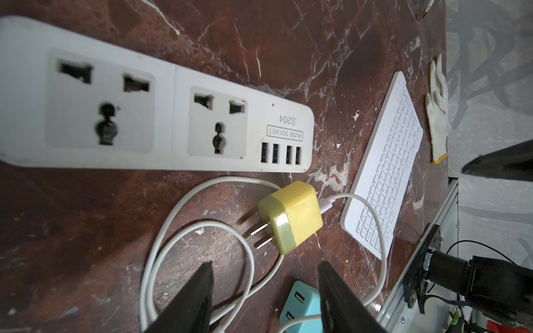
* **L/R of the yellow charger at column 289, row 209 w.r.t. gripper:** right
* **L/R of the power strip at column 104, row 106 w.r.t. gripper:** left
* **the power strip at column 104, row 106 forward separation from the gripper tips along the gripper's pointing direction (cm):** 1.8
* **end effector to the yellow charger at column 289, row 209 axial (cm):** 5.0
